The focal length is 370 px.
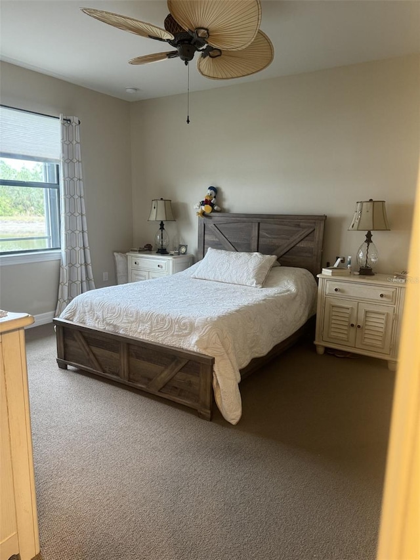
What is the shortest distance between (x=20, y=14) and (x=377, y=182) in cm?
331

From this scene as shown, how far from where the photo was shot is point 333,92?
3.73 metres

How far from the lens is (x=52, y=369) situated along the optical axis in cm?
315

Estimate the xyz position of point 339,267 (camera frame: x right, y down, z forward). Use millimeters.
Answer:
(1302, -125, 3742)

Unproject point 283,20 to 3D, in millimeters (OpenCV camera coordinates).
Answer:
(546, -1916, 2754)

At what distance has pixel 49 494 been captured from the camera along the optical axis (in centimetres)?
178

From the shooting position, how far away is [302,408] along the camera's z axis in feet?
8.52

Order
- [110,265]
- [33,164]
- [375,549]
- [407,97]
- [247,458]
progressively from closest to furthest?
[375,549] < [247,458] < [407,97] < [33,164] < [110,265]

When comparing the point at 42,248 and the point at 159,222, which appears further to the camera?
the point at 159,222

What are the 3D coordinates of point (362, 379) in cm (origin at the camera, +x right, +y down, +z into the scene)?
(126, 82, 307)

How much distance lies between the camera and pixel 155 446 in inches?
85.0

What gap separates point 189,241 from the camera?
16.1 feet

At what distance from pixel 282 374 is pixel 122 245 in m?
3.11

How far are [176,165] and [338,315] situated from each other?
284 cm

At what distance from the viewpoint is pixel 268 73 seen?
391cm

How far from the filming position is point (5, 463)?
128 cm

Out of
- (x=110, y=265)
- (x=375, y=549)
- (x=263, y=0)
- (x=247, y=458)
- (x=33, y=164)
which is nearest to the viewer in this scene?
(x=375, y=549)

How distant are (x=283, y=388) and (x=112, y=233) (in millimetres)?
3285

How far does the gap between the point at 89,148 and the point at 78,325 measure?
8.79 feet

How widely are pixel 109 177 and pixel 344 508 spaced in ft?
14.8

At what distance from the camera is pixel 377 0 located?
8.09ft

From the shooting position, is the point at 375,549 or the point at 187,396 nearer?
the point at 375,549

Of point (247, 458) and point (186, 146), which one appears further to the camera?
point (186, 146)
